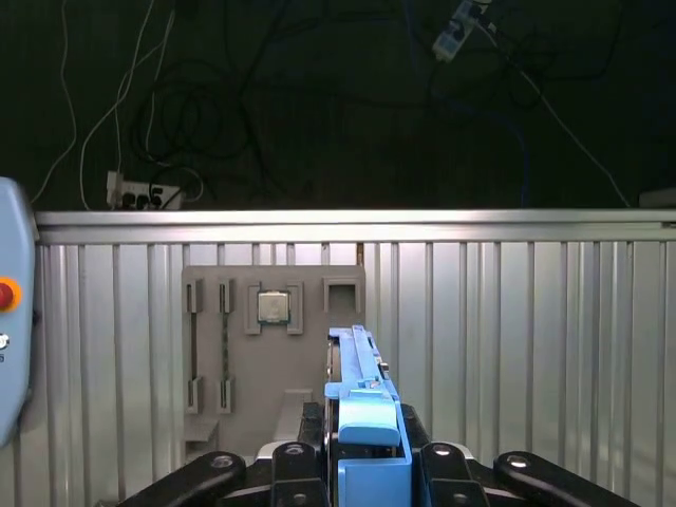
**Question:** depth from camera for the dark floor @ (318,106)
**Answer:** 127.0 centimetres

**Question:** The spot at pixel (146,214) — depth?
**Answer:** 46.8 centimetres

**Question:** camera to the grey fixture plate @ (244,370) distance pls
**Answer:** 46.8 centimetres

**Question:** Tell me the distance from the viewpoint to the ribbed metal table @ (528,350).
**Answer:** 48.4 centimetres

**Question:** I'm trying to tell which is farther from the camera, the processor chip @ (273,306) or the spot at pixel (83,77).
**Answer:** the spot at pixel (83,77)

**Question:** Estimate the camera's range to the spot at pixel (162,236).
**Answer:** 47.0 centimetres

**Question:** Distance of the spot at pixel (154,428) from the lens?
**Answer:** 47.6 centimetres

